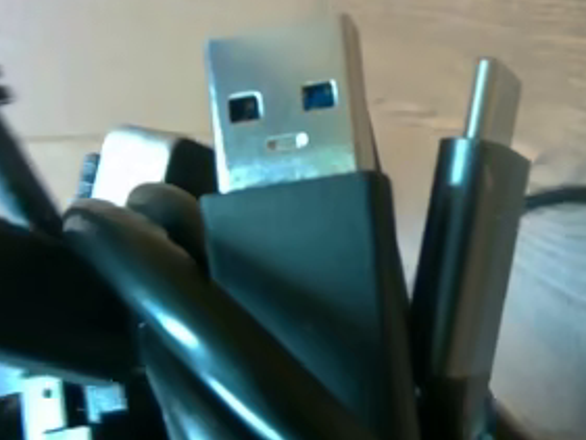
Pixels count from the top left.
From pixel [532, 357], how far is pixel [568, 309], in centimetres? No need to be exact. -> approximately 6 cm
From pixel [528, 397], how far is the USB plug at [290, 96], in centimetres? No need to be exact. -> approximately 38 cm
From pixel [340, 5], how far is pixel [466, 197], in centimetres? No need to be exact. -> approximately 68 cm
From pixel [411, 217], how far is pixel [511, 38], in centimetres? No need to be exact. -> approximately 23 cm
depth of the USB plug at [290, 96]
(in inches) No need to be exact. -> approximately 5 in
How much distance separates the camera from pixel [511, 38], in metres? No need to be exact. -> approximately 0.41 m
